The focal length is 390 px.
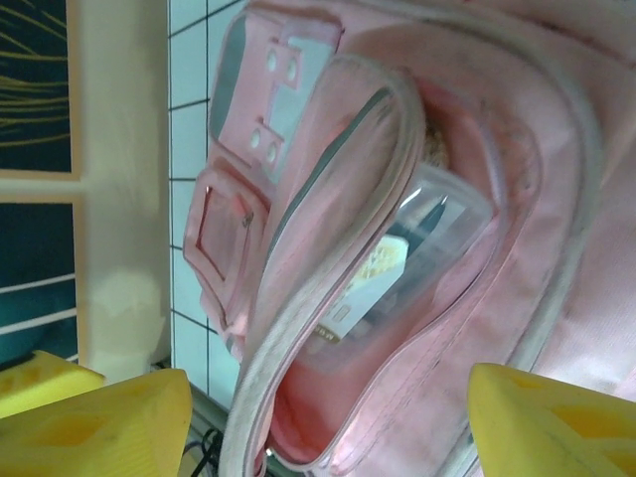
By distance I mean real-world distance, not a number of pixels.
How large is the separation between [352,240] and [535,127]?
3.47 inches

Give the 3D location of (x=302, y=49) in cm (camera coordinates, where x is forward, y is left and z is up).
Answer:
(25.7, 1.0, 12.7)

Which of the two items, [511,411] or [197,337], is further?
[197,337]

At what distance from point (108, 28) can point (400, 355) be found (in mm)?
627

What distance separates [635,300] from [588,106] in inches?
2.85

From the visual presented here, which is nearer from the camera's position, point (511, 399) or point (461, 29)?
point (511, 399)

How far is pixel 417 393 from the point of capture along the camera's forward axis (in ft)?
0.563

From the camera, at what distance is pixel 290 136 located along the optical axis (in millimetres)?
273

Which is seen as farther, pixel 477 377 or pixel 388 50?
pixel 388 50

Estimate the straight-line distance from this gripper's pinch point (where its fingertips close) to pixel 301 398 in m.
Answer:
0.126

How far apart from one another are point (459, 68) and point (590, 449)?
0.164m

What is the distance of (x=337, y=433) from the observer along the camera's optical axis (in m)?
0.188

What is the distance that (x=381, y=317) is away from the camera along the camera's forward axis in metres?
0.183

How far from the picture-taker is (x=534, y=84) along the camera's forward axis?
0.509 feet

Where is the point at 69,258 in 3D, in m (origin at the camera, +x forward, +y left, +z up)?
(0.567, 0.363, -0.024)

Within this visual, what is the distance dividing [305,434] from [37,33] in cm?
59.9

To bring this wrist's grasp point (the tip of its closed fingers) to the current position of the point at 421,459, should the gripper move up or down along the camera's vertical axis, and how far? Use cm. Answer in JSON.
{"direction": "down", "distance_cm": 5.8}

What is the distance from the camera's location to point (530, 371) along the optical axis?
0.150 metres

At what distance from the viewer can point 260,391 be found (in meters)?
0.152

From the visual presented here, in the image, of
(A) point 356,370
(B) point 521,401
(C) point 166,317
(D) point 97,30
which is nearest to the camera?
(B) point 521,401

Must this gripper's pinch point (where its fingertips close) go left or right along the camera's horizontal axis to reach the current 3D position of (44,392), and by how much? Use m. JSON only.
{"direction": "left", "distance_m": 0.129}

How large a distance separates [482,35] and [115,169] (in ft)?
1.866

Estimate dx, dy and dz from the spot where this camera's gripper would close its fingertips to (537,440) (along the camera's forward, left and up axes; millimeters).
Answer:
(-30, -34, 2)

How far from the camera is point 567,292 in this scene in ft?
0.478

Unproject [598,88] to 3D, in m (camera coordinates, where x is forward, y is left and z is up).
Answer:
(0.147, -0.106, 0.058)

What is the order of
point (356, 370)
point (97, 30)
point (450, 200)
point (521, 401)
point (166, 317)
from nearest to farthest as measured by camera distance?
1. point (521, 401)
2. point (450, 200)
3. point (356, 370)
4. point (97, 30)
5. point (166, 317)

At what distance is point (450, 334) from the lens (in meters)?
0.165
